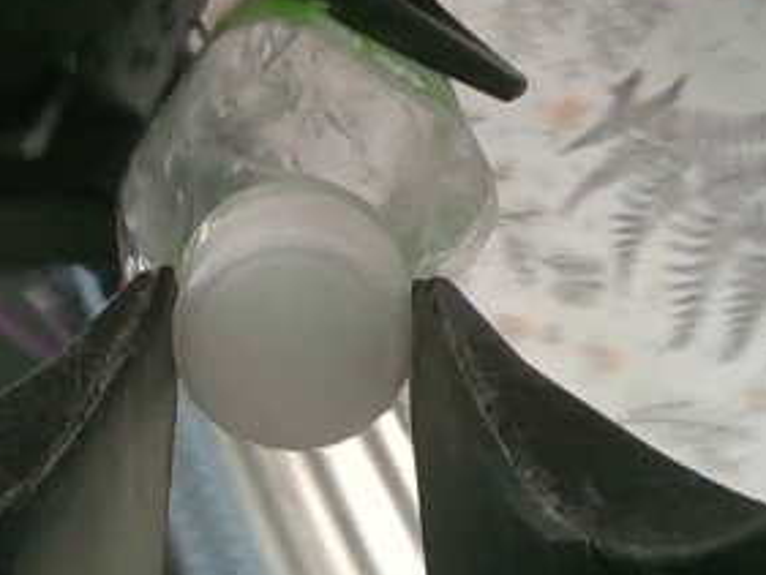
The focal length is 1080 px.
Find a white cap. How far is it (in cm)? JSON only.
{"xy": [293, 309], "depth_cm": 13.8}
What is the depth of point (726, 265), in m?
0.420
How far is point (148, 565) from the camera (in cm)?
11.3
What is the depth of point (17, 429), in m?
0.088
